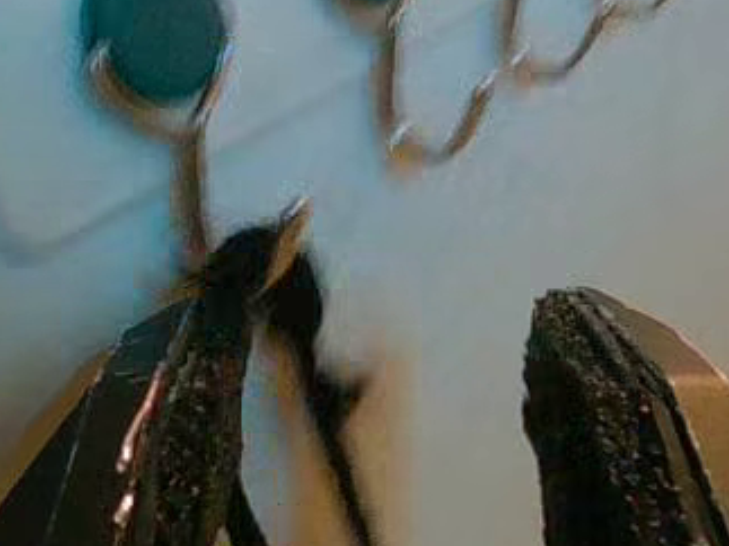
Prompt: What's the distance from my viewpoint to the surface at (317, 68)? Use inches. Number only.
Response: 4.9

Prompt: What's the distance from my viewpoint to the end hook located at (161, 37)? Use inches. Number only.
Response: 4.0

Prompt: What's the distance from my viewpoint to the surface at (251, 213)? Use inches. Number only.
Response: 4.7

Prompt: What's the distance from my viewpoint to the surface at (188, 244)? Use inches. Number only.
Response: 4.4

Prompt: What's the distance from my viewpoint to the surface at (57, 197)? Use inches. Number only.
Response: 3.8

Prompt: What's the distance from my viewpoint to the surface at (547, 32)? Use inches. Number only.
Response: 6.6

